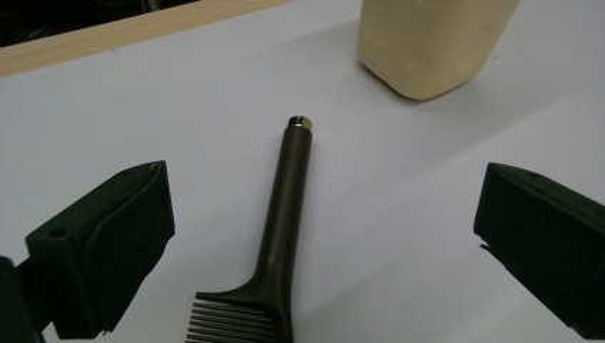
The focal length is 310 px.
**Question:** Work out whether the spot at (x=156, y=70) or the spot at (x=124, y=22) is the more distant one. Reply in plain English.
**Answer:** I'd go with the spot at (x=124, y=22).

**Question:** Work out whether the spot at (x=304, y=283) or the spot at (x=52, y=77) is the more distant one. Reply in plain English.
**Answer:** I'd go with the spot at (x=52, y=77).

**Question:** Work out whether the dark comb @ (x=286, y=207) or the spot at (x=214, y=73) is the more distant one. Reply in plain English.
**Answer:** I'd go with the spot at (x=214, y=73).

